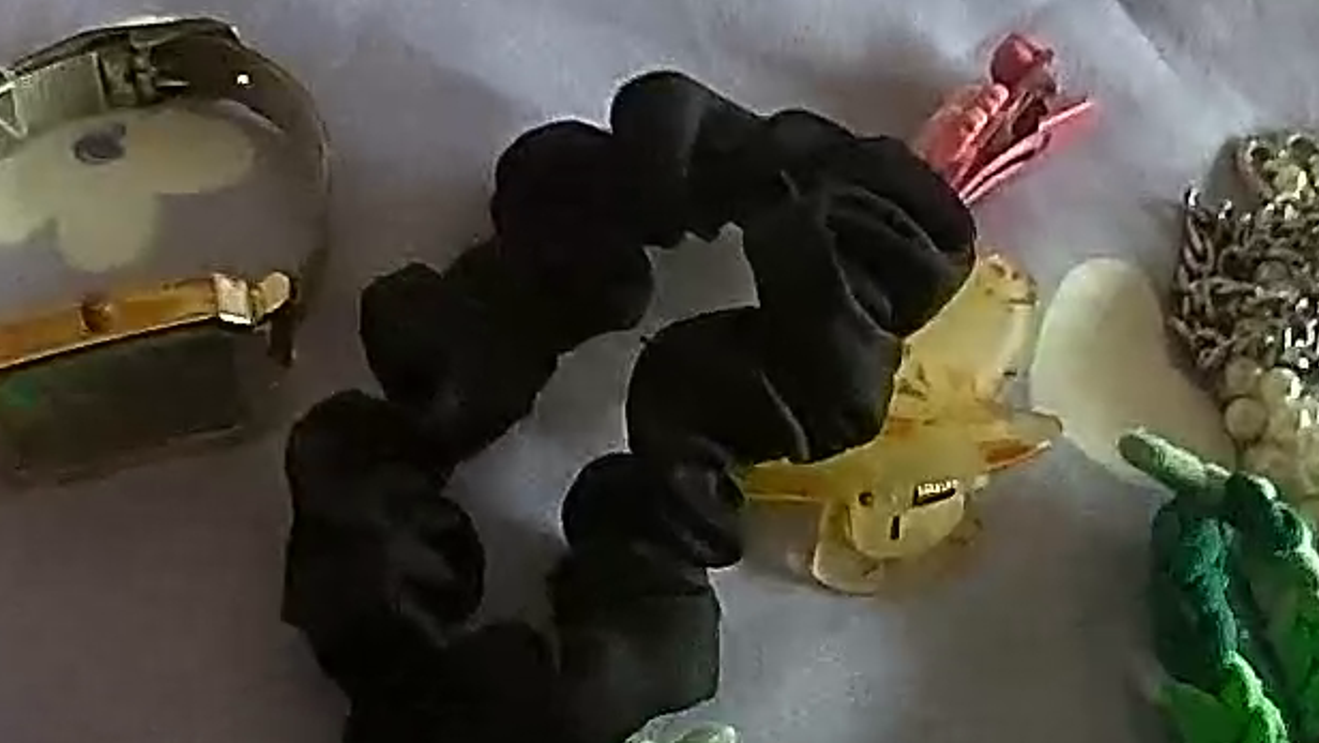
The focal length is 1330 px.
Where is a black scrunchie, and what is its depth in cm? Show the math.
Location: (857, 236)
Edge pixels: (366, 291), (740, 529)
Size in pixels = √((740 - 366)² + (529 - 291)²) = 443 px
Real size ≈ 4.7 cm
Distance = focal length × real size / size in pixels = 1330 × 4.7 / 443 = 14.1 cm
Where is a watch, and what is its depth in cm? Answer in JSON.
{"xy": [95, 382], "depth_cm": 13.2}
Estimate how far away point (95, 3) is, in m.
0.17
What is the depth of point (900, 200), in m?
0.13
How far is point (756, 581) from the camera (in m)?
0.15
